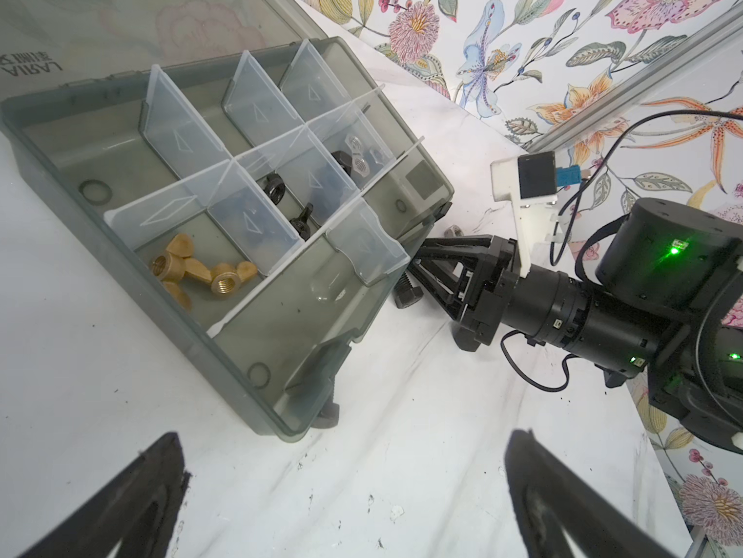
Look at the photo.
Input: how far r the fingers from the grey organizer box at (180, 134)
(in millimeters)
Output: 193
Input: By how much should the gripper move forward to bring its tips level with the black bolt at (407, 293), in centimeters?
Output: 19.9
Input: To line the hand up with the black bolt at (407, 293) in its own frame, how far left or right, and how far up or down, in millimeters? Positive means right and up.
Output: [60, -73]
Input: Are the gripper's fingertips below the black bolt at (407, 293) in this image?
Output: yes
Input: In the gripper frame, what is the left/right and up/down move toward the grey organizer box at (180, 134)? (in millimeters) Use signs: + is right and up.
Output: [-99, 63]
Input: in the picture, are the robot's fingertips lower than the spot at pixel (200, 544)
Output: no
